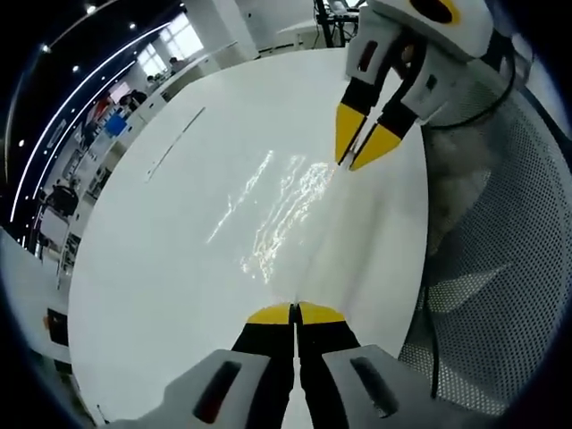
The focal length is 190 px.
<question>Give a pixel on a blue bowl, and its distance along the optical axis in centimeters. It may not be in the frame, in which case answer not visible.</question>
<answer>not visible</answer>
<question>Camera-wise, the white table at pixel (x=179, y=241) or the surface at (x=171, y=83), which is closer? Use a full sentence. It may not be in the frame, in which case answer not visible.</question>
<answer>Looking at the white table at pixel (x=179, y=241) and the surface at (x=171, y=83), what sits nearer the lens is the white table at pixel (x=179, y=241).</answer>
